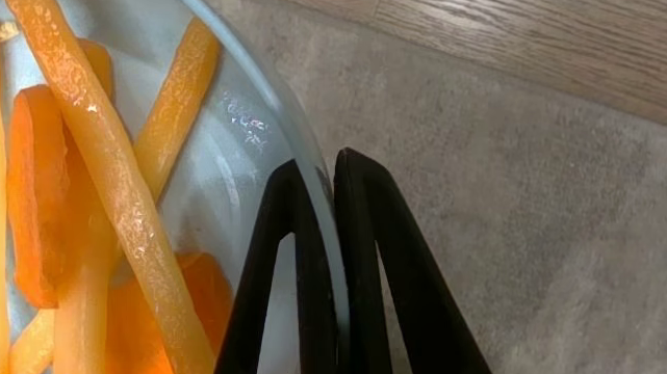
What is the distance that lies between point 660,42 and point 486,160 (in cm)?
20.3

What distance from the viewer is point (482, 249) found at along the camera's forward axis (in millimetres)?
724

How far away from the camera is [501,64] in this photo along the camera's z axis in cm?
70.5

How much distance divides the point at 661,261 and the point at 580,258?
8.0 centimetres

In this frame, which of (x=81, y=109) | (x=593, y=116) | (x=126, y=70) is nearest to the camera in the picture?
(x=81, y=109)

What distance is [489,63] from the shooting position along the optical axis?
706 mm

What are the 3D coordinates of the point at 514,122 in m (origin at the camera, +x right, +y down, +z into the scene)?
(0.183, -0.066, 0.706)

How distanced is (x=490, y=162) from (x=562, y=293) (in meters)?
0.16

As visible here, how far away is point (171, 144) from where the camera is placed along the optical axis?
133mm

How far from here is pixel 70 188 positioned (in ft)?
0.39

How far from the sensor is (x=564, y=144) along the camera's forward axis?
707 mm

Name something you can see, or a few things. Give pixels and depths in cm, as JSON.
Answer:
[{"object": "scraps", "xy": [75, 240], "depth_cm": 12.0}]

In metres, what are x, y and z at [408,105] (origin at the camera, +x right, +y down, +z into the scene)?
(0.075, -0.085, 0.709)

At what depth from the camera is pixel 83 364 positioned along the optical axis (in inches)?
4.77

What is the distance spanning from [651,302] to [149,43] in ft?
2.31

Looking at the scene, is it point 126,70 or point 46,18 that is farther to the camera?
point 126,70

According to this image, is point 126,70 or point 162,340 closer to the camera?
point 162,340

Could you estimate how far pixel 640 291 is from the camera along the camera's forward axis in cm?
72.2
